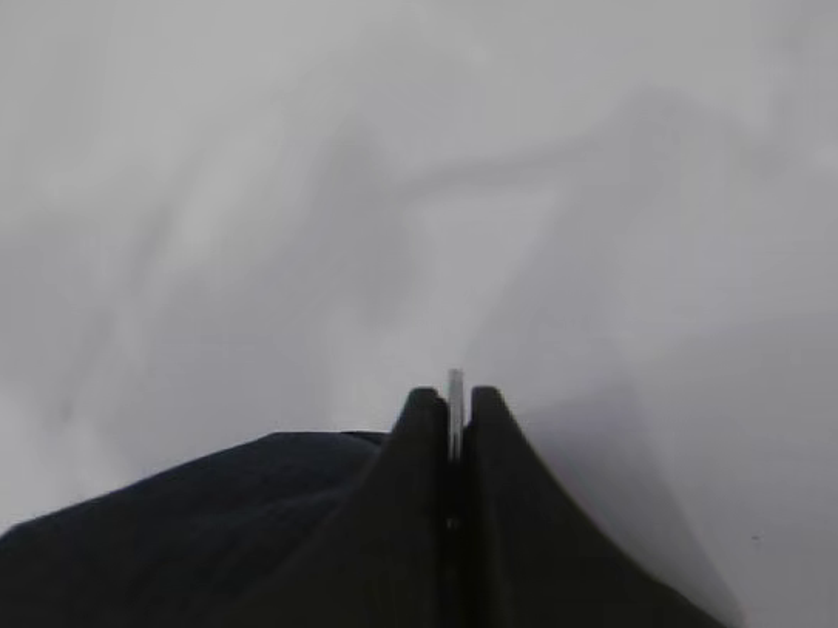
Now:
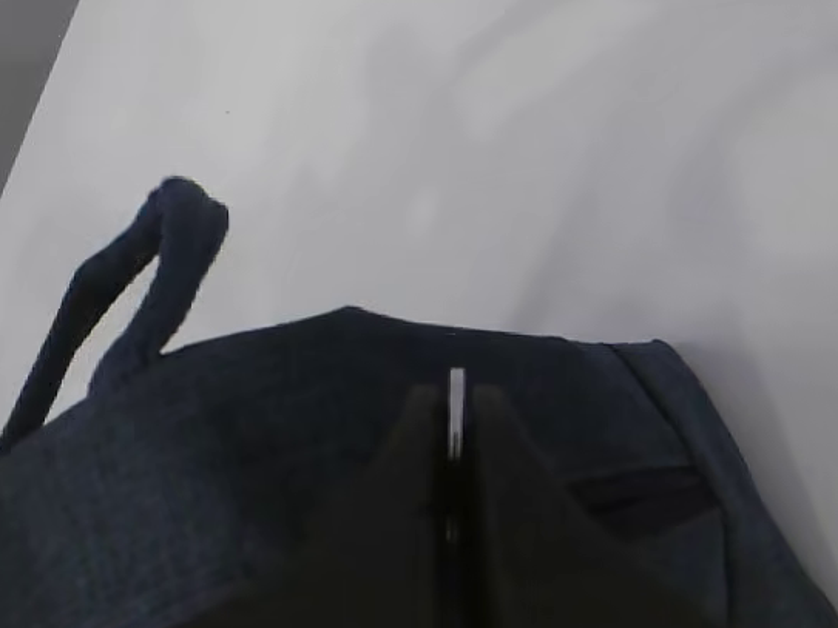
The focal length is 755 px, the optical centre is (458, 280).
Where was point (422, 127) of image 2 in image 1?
[324, 128]
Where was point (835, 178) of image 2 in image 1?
[769, 205]
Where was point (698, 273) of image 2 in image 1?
[622, 302]
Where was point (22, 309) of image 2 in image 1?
out of view
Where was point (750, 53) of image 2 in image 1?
[682, 68]
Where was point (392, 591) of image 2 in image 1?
on the gripper
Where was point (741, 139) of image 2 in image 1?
[671, 159]
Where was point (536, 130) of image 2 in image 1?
[451, 138]
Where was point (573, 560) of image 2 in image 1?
on the gripper
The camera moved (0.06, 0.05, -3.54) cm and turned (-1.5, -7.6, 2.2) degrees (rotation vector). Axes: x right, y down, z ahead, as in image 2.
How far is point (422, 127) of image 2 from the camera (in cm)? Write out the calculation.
Same point in image 1: (324, 128)
Lens distortion: small
Corrected for the turn = (324, 128) rotated by (1.5, 7.6, -2.2) degrees = (419, 113)
Shift in y = 113 - 127 = -14 px
Pixels from centre = 113 - 280 = -167 px
Depth = (focal length · move down - pixels from centre · move ahead) / shift = (755 · 0.05 - (-167) · (-3.54)) / (-14) = (37.75 - 591.18) / (-14) = -553.43 / (-14) = 39.5 cm
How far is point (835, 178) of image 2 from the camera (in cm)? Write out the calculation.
Same point in image 1: (769, 205)
Lens distortion: small
Corrected for the turn = (769, 205) rotated by (1.5, 7.6, -2.2) degrees = (891, 164)
Shift in x = 891 - 835 = 56 px
Pixels from centre = 891 - 458 = 433 px
Depth = (focal length · move right - pixels from centre · move ahead) / shift = (755 · 0.06 - 433 · (-3.54)) / 56 = (45.3 - (-1532.82)) / 56 = 1578.12 / 56 = 28.2 cm
